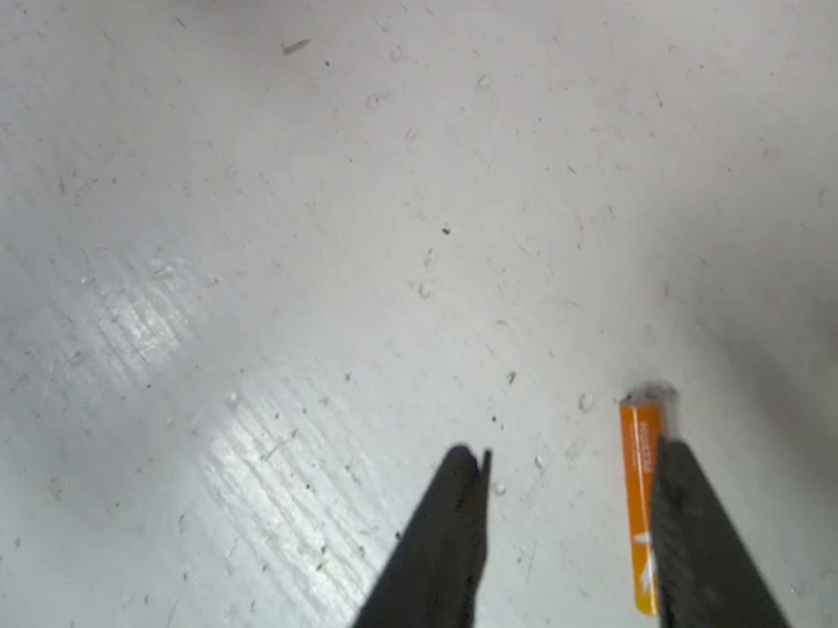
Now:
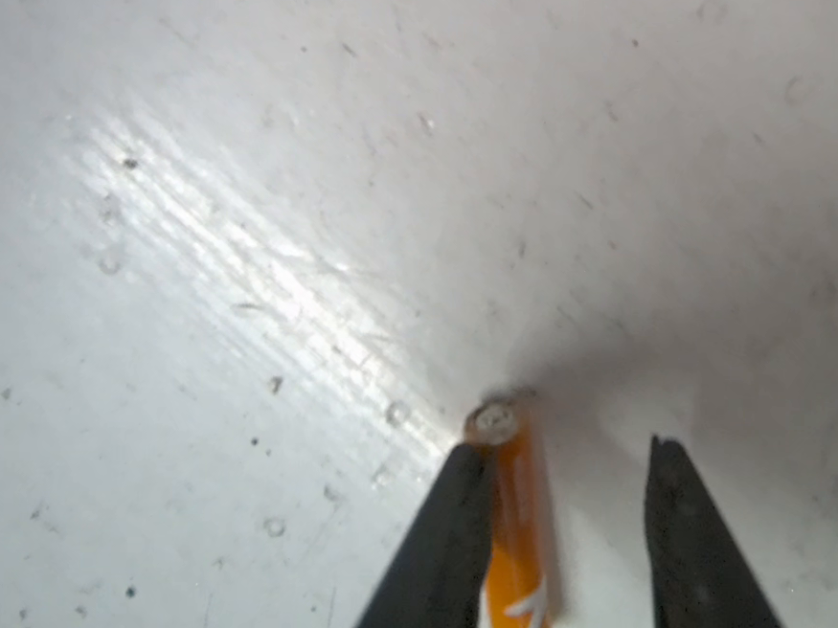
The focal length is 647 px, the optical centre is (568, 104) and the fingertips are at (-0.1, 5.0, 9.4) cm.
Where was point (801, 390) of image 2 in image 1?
out of view
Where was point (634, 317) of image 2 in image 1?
[736, 340]
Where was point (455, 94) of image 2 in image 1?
[628, 195]
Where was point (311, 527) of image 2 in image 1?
[524, 489]
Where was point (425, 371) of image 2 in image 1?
[604, 373]
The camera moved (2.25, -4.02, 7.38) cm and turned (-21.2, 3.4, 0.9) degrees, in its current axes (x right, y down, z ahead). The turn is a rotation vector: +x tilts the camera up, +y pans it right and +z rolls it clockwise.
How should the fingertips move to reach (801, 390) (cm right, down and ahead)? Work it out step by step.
In image 1: out of view, so can't triangulate
Estimated depth ≈ 10.8 cm
Right of the camera ≈ 3.9 cm
Down from the camera ≈ 4.5 cm
From the fingertips = (right, down, depth) - fingertips = (3.9, 4.5, 10.8) - (-0.1, 5.0, 9.4) = (4.0, -0.5, 1.4) cm
Between the fingers? maybe
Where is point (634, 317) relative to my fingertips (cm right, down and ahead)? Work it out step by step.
In image 1: (736, 340)
Lens distortion: small
Corrected for the turn = (736, 340) rotated by (21.2, -3.4, -0.9) degrees = (688, 87)
Parallax in y = 87 - 317 = -230 px
Pixels from centre = 87 - 104 = -17 px
Depth = (focal length * move down - pixels from centre * move ahead) / parallax = (647 * (-4.02) - (-17) * 7.38) / (-230) = (-2600.94 - (-125.46)) / (-230) = -2475.48 / (-230) = 10.8 cm
Right of the camera ≈ 1.1 cm
Down from the camera ≈ 3.3 cm
From the fingertips = (right, down, depth) - fingertips = (1.1, 3.3, 10.8) - (-0.1, 5.0, 9.4) = (1.2, -1.7, 1.4) cm
Between the fingers? no
